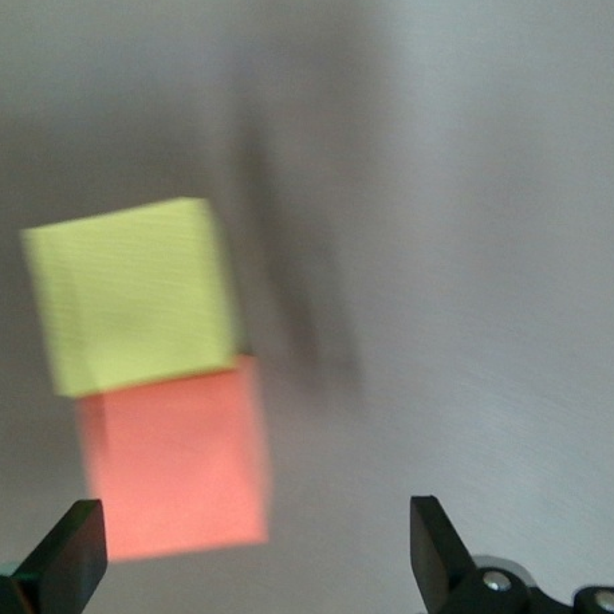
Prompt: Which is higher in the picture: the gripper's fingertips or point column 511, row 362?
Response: point column 511, row 362

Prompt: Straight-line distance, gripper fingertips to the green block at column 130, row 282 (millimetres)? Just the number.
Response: 84

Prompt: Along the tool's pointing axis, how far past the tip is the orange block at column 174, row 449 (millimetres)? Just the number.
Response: 20

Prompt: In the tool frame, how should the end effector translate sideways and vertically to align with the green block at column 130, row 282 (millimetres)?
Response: 43 to the left, then 70 up

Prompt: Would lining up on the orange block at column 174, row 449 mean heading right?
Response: no

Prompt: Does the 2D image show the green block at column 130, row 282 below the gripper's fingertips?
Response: no

